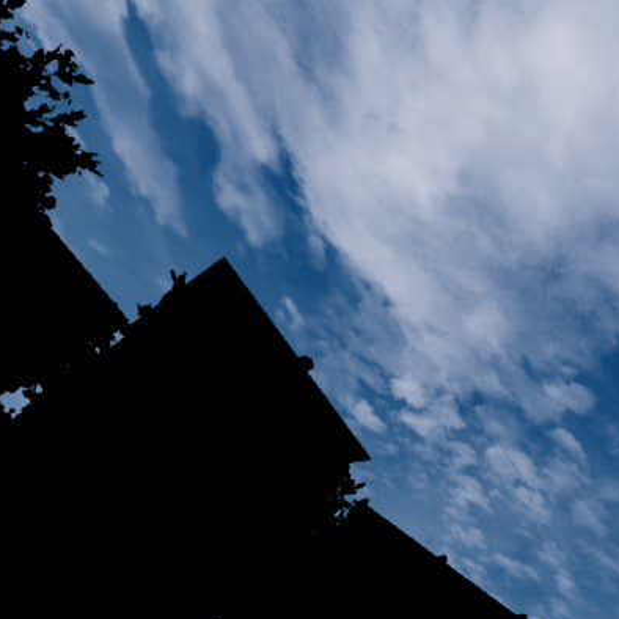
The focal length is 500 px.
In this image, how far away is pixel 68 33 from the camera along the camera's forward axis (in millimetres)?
89845

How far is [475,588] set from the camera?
23.3 m

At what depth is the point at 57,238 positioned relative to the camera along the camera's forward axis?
1839 centimetres

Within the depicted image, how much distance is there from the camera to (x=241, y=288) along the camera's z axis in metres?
22.8

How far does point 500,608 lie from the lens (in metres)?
22.9
